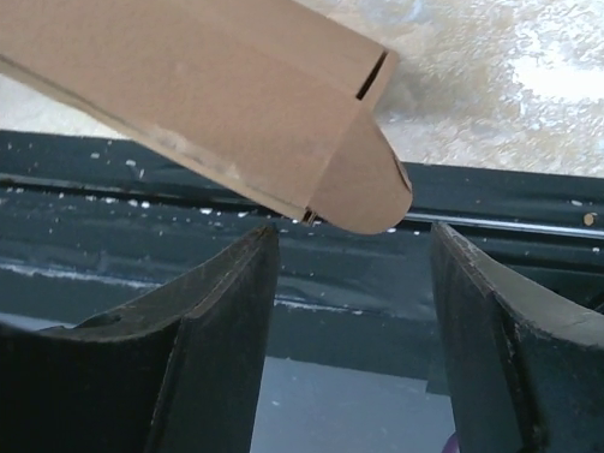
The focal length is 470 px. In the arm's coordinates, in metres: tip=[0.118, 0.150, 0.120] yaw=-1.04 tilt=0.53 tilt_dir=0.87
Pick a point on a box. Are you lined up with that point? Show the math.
Box: at (244, 85)
Going straight down, the gripper lands at: (363, 207)
Offset right in the image ≈ -0.041 m
Offset up in the image ≈ 0.041 m
Image right, in the arm's axes = (cos(yaw), sin(yaw)) = (cos(-1.04), sin(-1.04)) = (0.506, -0.862)
Image up, in the arm's axes = (-sin(yaw), cos(yaw)) = (0.862, 0.506)
Move = offset right × image right + offset up × image up = -0.041 × (0.506, -0.862) + 0.041 × (0.862, 0.506) = (0.015, 0.056) m
Target = tip + move = (0.118, 0.150) + (0.015, 0.056) = (0.133, 0.206) m
Length of the move = √(0.015² + 0.056²) = 0.058 m
Lined up (within 0.02 m)? 0.058 ≥ 0.02, so no
